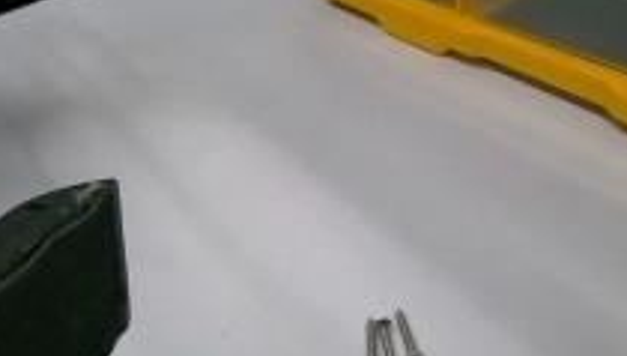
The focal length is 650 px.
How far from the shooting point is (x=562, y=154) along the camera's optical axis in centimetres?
28.6

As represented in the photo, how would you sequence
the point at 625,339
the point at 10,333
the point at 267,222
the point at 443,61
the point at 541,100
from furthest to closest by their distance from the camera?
the point at 443,61
the point at 541,100
the point at 267,222
the point at 625,339
the point at 10,333

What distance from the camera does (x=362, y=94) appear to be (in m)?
0.358

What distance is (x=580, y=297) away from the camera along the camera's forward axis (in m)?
0.225

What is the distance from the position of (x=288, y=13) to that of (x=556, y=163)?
9.48 inches

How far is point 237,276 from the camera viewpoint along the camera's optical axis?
0.893 feet

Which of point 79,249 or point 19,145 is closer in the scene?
point 79,249

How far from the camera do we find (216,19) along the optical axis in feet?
1.551

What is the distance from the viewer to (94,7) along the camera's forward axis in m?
0.535

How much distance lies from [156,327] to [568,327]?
0.505ft

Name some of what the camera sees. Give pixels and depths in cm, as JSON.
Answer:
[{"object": "screws", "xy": [389, 345], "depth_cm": 22.9}]

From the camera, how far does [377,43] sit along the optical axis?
39.9 centimetres

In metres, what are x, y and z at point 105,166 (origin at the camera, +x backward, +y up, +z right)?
(-0.354, 0.007, -0.108)

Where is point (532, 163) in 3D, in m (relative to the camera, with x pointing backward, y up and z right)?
(-0.286, 0.007, 0.099)

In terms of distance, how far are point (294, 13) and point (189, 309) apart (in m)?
0.255

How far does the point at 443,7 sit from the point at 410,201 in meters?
0.140

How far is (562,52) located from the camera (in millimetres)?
306

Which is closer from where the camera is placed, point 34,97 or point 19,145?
point 19,145
